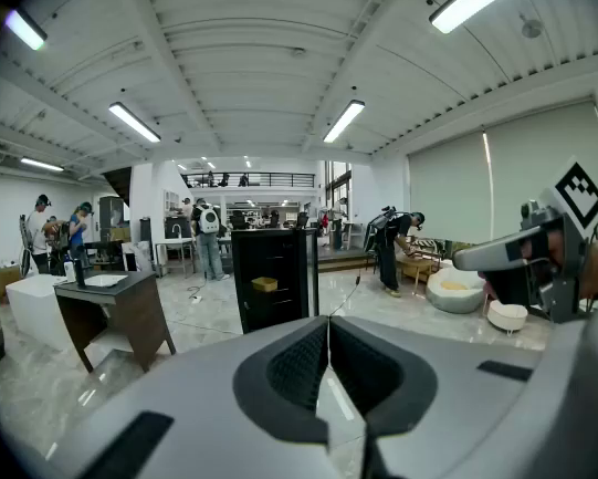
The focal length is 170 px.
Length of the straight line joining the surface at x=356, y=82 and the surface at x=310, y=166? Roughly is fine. About 314 centimeters.
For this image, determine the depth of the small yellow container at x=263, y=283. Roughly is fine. 104 centimeters, roughly.
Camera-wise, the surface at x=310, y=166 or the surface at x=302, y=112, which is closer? The surface at x=302, y=112, I think.
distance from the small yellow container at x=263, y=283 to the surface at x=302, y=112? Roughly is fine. My estimate is 271 centimeters.
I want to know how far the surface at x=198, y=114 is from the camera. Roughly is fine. Maybe 203 centimeters.
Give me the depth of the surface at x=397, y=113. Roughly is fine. It's about 205 centimeters away.
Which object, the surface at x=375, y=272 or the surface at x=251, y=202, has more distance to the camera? The surface at x=251, y=202 is the more distant one.
